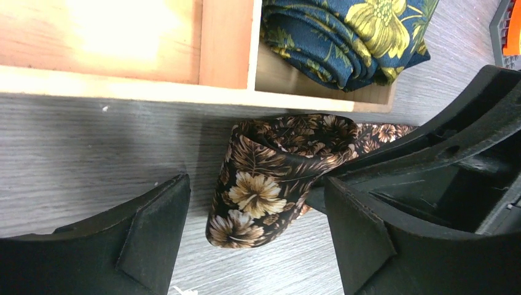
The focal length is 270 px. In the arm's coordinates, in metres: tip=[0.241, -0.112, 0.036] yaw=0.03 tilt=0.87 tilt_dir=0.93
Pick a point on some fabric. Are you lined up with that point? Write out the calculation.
Fabric: pixel (351, 41)
Spot straight below the gripper: (255, 180)
Offset right in the image ≈ 0.020 m
Offset up in the image ≈ 0.070 m
Image right, in the arm's axes = (cos(yaw), sin(yaw)) = (cos(0.03), sin(0.03)) = (1.000, 0.030)
Image up, in the arm's axes = (-sin(yaw), cos(yaw)) = (-0.030, 1.000)
Move = offset right · image right + offset up · image up = 0.020 · (1.000, 0.030) + 0.070 · (-0.030, 1.000) = (0.018, 0.071) m
Target = tip + move = (0.241, -0.112) + (0.018, 0.071) = (0.259, -0.041) m
Distance to move = √(0.018² + 0.071²) = 0.073 m
Lined up (within 0.02 m)? 0.073 ≥ 0.02, so no
